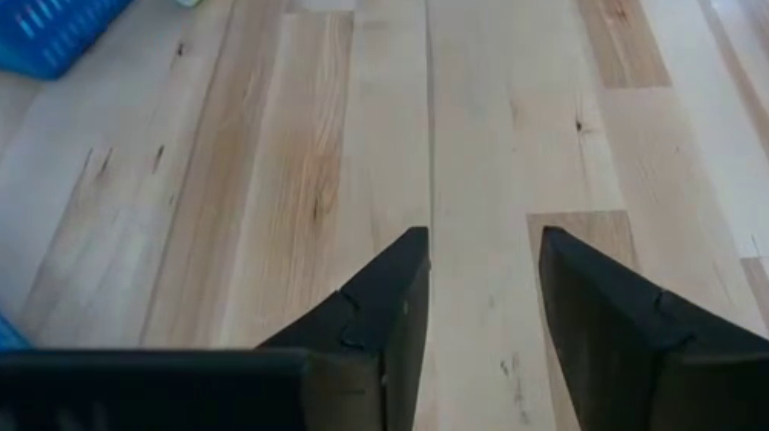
My fingers reach the blue slotted basket at (31, 31) once I move 22.5 cm to the left, 3.4 cm up and 16.7 cm forward.
